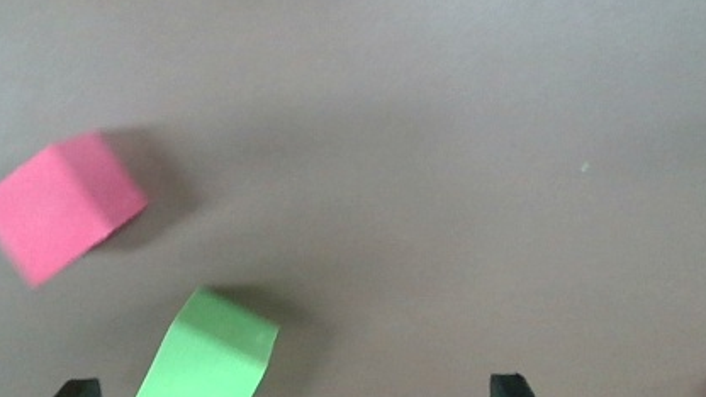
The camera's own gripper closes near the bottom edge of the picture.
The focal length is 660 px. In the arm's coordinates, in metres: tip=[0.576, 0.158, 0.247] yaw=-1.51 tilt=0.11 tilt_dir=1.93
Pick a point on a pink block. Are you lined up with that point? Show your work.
Pink block: at (72, 194)
Spot straight below the gripper: (361, 181)
Gap right in the image: about -0.159 m
Gap up in the image: about 0.004 m
Image right, in the arm's axes = (cos(yaw), sin(yaw)) = (cos(-1.51), sin(-1.51)) = (0.061, -0.998)
Image up, in the arm's axes = (-sin(yaw), cos(yaw)) = (0.998, 0.061)
Move = gap right * image right + gap up * image up = -0.159 * (0.061, -0.998) + 0.004 * (0.998, 0.061) = (-0.006, 0.159) m
New position = tip + move = (0.576, 0.158) + (-0.006, 0.159) = (0.570, 0.317) m
Distance to move = sqrt((-0.006)^2 + 0.159^2) = 0.159 m
Lined up (within 0.02 m)? 0.159 >= 0.02, so no
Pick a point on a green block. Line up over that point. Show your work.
Green block: at (211, 362)
Spot straight below the gripper: (361, 181)
Gap right in the image: about -0.084 m
Gap up in the image: about -0.095 m
Image right, in the arm's axes = (cos(yaw), sin(yaw)) = (cos(-1.51), sin(-1.51)) = (0.061, -0.998)
Image up, in the arm's axes = (-sin(yaw), cos(yaw)) = (0.998, 0.061)
Move = gap right * image right + gap up * image up = -0.084 * (0.061, -0.998) + (-0.095) * (0.998, 0.061) = (-0.100, 0.078) m
New position = tip + move = (0.576, 0.158) + (-0.100, 0.078) = (0.476, 0.236) m
Distance to move = sqrt((-0.100)^2 + 0.078^2) = 0.127 m
Lined up before the move (within 0.02 m)? 0.127 >= 0.02, so no
